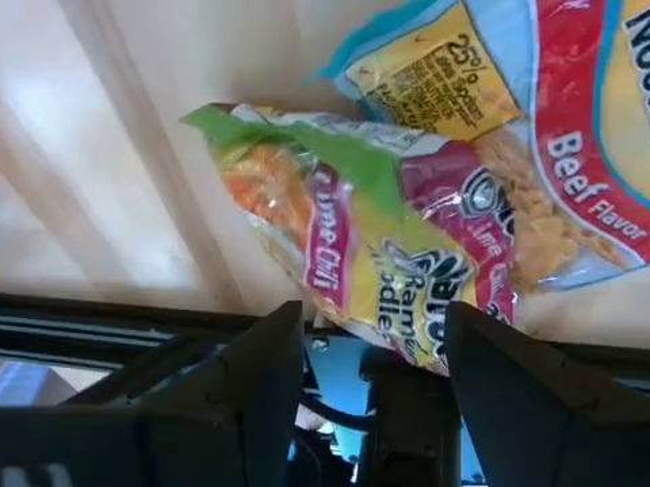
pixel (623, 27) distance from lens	0.103 m
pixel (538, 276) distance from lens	0.169 m
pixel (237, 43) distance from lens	0.156 m
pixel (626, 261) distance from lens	0.158 m
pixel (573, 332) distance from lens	0.241 m
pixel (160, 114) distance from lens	0.184 m
